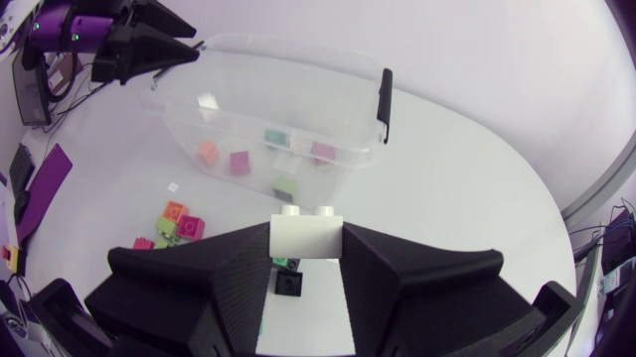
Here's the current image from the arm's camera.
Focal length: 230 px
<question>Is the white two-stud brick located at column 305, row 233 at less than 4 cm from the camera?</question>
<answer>No</answer>
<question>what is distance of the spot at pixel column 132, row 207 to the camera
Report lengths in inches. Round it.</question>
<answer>12 in</answer>
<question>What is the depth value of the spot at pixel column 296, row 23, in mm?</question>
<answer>502 mm</answer>
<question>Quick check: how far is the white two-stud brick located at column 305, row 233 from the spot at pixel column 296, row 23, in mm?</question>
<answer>574 mm</answer>
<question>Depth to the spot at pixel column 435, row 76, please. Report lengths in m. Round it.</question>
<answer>0.48 m</answer>
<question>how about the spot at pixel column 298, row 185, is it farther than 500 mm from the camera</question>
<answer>No</answer>
